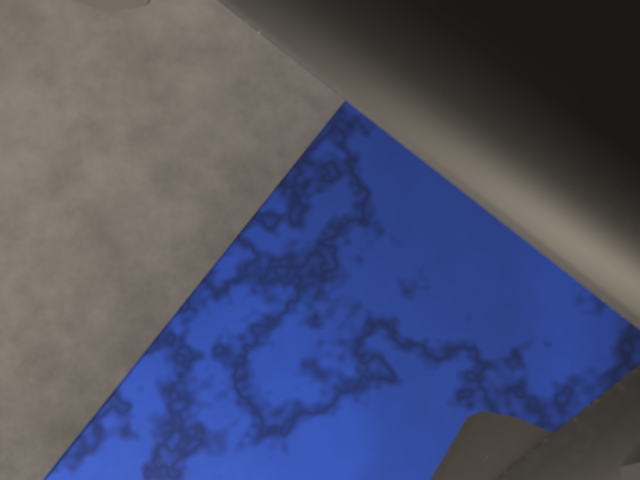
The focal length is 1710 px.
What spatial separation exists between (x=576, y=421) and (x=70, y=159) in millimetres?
1526

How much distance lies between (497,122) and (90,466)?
659 millimetres

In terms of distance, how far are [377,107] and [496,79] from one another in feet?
0.14

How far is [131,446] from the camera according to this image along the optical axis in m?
0.96

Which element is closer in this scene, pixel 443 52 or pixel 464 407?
pixel 443 52

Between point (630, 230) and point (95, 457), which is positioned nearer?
point (630, 230)

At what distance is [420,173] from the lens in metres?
1.02

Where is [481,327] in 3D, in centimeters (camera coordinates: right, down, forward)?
(9.3, 5.1, 98.8)

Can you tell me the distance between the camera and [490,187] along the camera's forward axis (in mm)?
353

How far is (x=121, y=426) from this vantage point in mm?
968

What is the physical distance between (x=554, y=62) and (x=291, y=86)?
1.70m

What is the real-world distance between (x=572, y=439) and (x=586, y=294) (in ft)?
1.65

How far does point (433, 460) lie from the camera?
961 mm

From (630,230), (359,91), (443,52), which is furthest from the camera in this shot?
(359,91)

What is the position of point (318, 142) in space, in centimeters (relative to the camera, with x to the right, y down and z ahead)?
(-0.1, -5.9, 102.8)

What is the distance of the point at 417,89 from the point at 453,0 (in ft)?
0.07

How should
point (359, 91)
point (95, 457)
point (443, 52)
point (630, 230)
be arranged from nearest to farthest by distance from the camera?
point (630, 230) < point (443, 52) < point (359, 91) < point (95, 457)

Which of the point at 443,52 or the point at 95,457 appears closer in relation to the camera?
the point at 443,52

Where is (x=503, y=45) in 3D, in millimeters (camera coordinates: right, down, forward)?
(36, -38, 336)

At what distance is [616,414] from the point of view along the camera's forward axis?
449 millimetres

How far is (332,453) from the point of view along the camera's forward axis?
0.96m

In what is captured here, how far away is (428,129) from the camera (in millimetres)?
362

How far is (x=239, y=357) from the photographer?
98.2 centimetres
